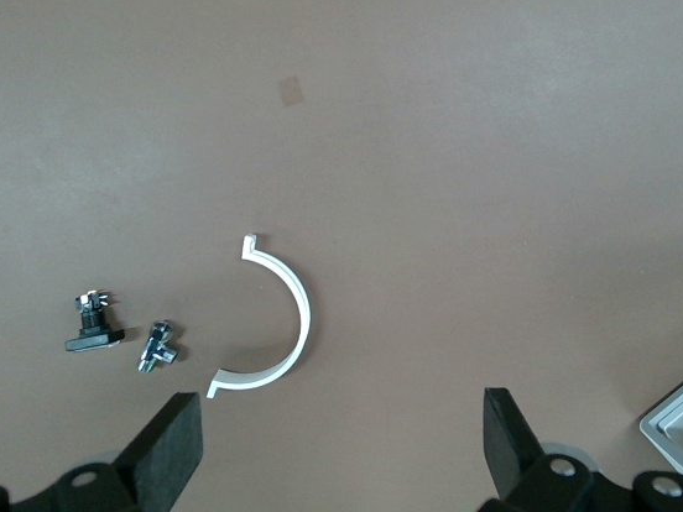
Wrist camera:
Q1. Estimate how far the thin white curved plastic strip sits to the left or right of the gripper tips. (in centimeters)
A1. left 16

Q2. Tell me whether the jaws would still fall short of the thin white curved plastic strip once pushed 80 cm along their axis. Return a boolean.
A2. False

